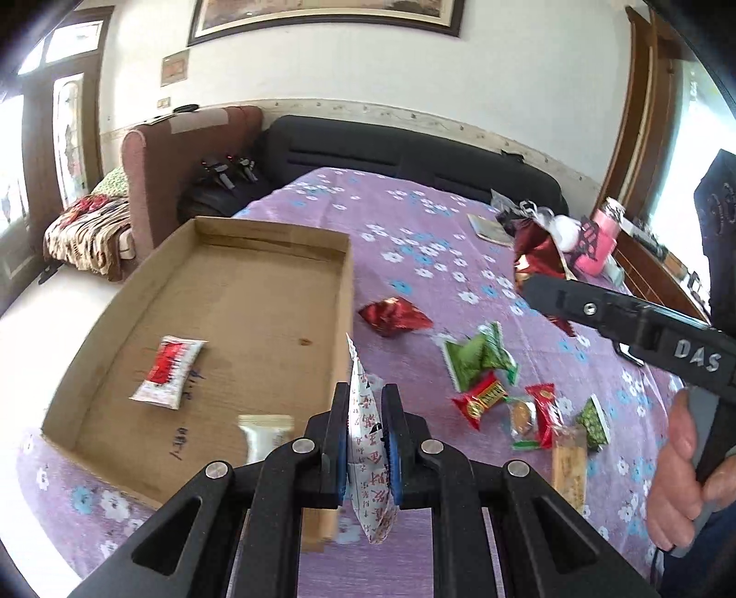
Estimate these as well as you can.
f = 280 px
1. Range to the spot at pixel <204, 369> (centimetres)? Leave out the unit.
19.2
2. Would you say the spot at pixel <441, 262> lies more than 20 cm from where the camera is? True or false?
True
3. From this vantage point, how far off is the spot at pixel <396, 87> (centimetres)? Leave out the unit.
126.2
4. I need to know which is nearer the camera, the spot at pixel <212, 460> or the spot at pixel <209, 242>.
spot at pixel <212, 460>
